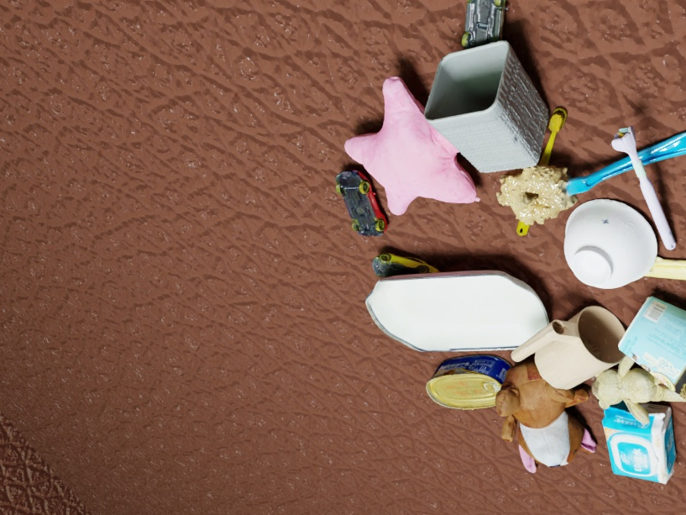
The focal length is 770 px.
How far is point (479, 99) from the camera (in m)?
0.792
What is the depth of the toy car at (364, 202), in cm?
107.1
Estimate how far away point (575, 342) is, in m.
0.989
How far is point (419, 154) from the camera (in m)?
0.920
